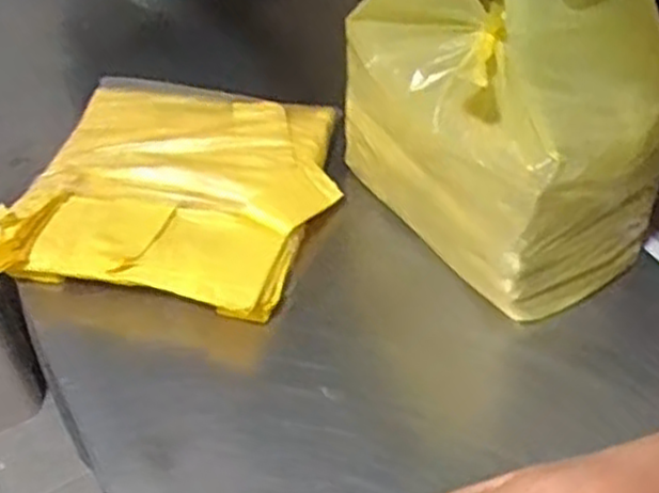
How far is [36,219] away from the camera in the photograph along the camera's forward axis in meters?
0.685

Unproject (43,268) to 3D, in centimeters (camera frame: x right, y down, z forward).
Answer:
(-23.7, 1.8, 67.1)

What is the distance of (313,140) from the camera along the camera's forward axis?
76.5cm

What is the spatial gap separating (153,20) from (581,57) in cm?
71.1

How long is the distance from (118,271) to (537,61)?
0.352m

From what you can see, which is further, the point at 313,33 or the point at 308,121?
the point at 313,33

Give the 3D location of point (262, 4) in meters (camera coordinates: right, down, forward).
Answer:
(-0.098, -0.352, 1.179)

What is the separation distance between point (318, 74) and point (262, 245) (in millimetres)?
790

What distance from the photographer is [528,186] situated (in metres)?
0.543

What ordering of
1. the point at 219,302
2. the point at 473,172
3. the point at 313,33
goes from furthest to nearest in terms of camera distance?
1. the point at 313,33
2. the point at 219,302
3. the point at 473,172

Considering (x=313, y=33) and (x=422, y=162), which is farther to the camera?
(x=313, y=33)

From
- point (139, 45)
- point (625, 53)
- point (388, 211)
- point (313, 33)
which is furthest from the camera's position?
point (313, 33)

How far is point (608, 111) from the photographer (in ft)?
1.748

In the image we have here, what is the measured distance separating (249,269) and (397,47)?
0.684 ft

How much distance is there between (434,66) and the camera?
59.5 cm

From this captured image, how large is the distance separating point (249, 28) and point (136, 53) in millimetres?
175

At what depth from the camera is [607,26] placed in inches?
20.02

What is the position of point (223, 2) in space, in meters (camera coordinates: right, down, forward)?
(-0.147, -0.340, 1.128)

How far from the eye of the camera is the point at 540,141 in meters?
0.534

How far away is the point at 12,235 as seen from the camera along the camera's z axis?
0.670 m

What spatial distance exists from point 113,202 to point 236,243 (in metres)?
0.121

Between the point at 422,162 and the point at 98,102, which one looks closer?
the point at 422,162

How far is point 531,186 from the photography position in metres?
0.541
